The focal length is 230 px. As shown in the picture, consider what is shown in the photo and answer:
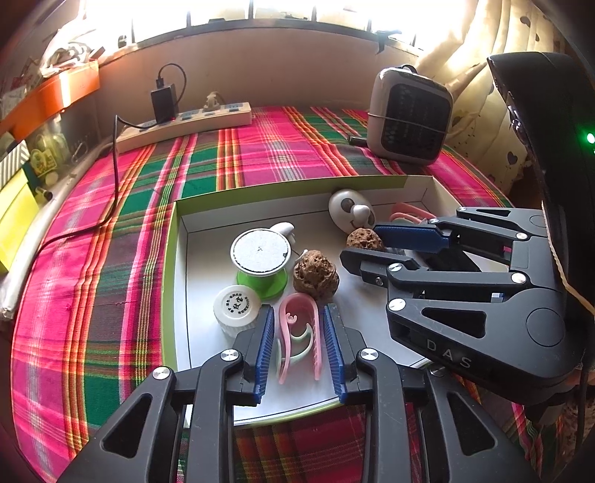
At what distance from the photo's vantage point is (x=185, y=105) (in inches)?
15.63

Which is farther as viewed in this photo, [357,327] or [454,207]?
[454,207]

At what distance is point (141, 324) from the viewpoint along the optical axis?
0.405 ft

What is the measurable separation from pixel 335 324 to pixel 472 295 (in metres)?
0.061

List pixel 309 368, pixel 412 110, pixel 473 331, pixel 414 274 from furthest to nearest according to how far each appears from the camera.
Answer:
pixel 412 110 → pixel 309 368 → pixel 414 274 → pixel 473 331

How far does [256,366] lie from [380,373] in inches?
1.67

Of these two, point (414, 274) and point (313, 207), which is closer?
point (414, 274)

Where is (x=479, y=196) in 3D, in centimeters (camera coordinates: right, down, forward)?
(28.4, -8.7, 26.6)

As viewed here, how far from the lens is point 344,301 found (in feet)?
0.477

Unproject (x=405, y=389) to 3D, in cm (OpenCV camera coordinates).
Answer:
(3.6, 4.6, 6.1)

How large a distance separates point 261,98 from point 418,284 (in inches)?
20.40

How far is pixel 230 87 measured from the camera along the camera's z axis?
0.397 m

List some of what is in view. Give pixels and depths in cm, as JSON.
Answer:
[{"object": "walnut", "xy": [364, 239], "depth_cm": 15.0}, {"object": "black charger", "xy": [163, 104], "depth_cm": 27.6}, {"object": "small white jar", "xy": [236, 308], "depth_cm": 11.6}, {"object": "small grey heater", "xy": [409, 119], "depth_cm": 23.1}, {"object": "green spool", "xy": [260, 260], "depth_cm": 12.2}]

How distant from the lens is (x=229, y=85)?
39.4 centimetres

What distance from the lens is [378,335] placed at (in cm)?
13.1

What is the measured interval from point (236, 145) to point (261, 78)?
269 mm

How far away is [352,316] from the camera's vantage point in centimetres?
13.9

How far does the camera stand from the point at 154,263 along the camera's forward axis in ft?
0.506
